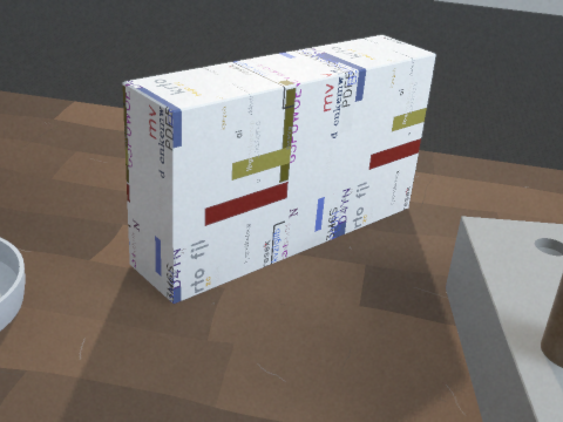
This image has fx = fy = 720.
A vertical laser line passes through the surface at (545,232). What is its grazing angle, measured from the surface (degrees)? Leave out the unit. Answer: 89
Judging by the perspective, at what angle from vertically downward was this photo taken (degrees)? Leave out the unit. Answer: 61
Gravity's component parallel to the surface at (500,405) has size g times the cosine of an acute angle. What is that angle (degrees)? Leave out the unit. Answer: 0
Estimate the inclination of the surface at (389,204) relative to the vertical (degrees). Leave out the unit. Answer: 0
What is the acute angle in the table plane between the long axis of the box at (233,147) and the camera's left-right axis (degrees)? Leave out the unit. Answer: 40
